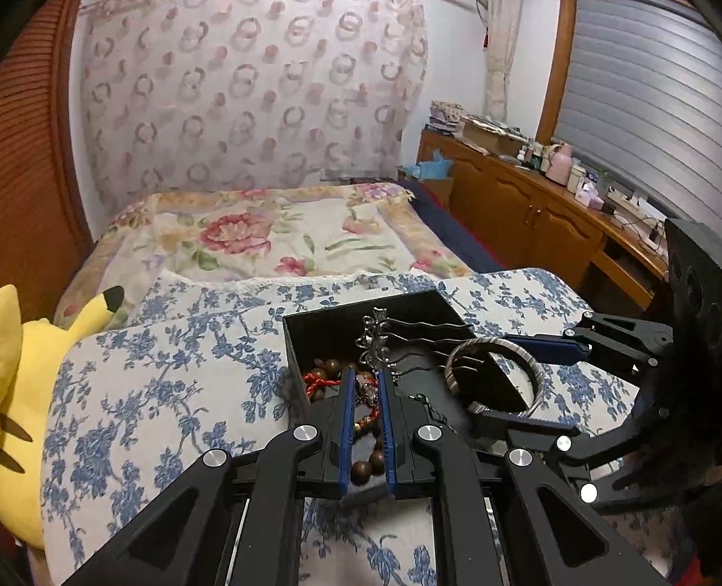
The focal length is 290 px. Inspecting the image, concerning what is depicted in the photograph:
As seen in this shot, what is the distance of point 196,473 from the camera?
5.8 cm

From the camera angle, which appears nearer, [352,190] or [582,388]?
[582,388]

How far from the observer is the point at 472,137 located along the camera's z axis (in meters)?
1.57

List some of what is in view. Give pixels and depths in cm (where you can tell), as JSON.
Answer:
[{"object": "silver cuff bangle", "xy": [535, 367]}, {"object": "wooden cabinet", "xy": [525, 203], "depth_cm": 130.3}, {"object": "floral cover", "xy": [282, 236], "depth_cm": 93.5}, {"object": "yellow plush toy", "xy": [14, 399]}, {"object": "small silver trinket", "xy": [366, 394], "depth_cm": 20.2}, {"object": "black jewelry box", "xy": [315, 320], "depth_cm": 20.9}]

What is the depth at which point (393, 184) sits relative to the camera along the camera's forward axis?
1391 mm

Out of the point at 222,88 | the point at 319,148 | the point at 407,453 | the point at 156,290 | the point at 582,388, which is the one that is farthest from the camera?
the point at 319,148

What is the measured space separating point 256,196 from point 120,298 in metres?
0.82

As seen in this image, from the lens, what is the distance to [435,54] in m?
1.57

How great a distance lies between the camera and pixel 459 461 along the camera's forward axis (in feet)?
0.21

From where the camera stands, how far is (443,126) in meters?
1.81

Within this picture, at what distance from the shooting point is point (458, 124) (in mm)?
1696

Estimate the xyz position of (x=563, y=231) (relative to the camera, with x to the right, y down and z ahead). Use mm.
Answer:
(951, -300, 1126)

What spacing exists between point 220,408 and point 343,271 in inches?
25.39

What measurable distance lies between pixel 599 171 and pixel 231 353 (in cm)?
184.4

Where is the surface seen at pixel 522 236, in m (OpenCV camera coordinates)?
(0.848, -0.307, 1.366)

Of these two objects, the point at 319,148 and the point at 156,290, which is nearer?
the point at 156,290

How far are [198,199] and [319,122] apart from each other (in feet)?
3.43

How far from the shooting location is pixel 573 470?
83 millimetres
